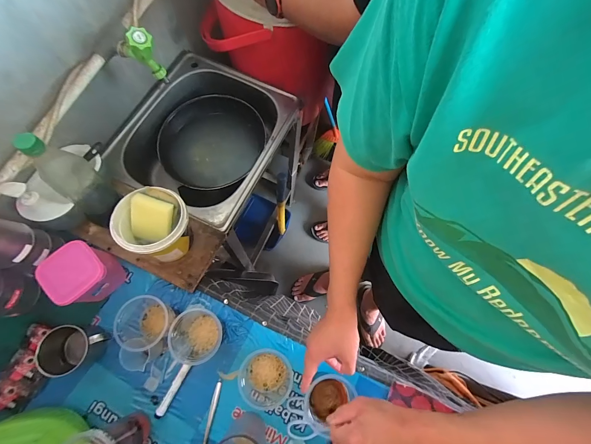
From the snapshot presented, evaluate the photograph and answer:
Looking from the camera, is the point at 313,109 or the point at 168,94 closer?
the point at 168,94

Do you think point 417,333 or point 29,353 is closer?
point 417,333

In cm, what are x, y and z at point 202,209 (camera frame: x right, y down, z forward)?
(-23.3, -3.2, 68.8)

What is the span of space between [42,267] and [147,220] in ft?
0.633

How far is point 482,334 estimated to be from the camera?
0.307m

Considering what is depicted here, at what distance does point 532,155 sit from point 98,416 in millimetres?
750

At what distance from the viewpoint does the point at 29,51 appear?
1.664 feet

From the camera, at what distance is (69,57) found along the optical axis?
0.576m

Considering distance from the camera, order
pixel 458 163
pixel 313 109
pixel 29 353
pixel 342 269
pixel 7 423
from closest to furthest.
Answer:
pixel 458 163 → pixel 342 269 → pixel 7 423 → pixel 29 353 → pixel 313 109

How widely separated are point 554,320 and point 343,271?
0.762ft

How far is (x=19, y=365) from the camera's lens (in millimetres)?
531

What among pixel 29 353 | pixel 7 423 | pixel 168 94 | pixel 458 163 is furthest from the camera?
pixel 168 94

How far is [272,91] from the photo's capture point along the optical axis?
32.44 inches

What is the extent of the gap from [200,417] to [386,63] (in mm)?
647

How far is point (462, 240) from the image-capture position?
242mm

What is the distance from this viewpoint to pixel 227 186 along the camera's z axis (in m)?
0.779

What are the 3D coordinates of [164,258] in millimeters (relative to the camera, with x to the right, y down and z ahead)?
(-283, 80, 591)

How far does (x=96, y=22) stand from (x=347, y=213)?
2.273ft

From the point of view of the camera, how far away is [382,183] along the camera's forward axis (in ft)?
1.226

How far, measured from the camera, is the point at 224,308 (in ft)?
1.942

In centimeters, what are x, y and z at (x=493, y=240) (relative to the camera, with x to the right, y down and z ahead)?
(16.1, 1.5, 22.2)

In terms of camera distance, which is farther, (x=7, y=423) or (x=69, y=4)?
(x=69, y=4)

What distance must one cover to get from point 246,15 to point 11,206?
2.160ft
